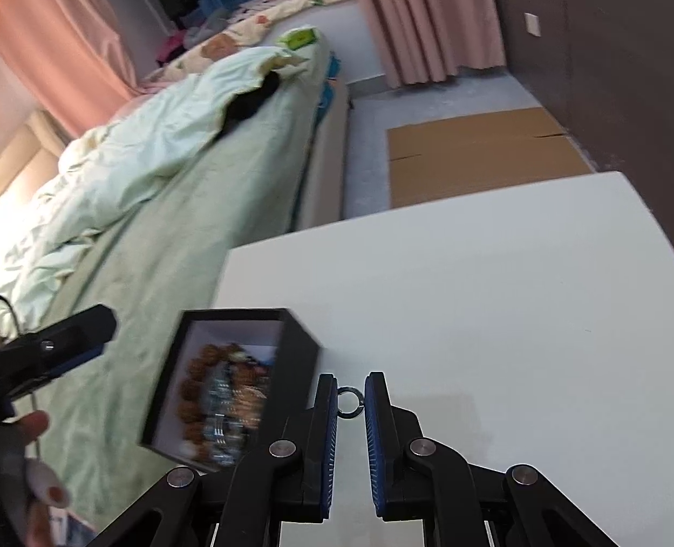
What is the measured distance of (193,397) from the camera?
0.232 meters

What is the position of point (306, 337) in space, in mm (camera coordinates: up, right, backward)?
(-46, -22, -233)

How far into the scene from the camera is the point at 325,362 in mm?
246

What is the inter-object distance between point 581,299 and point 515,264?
6.0cm

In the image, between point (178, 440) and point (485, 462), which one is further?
point (178, 440)

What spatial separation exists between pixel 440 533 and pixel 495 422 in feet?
0.508

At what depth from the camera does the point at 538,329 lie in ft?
0.643

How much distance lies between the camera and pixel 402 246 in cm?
28.7

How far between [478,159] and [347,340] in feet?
3.205

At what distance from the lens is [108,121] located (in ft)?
5.264

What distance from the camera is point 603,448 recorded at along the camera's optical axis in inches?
5.13

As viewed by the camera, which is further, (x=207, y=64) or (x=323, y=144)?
(x=207, y=64)

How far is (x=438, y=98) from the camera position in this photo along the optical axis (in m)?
1.347

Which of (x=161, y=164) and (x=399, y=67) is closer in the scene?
(x=161, y=164)

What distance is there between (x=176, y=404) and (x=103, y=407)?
0.635 ft

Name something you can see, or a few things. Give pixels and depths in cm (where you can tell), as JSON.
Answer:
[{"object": "box", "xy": [230, 387], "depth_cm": 22.8}, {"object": "small silver ring", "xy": [349, 403]}]

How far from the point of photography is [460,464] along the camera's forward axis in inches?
2.63

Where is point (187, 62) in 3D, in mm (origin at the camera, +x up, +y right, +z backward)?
(1188, -830, -1440)
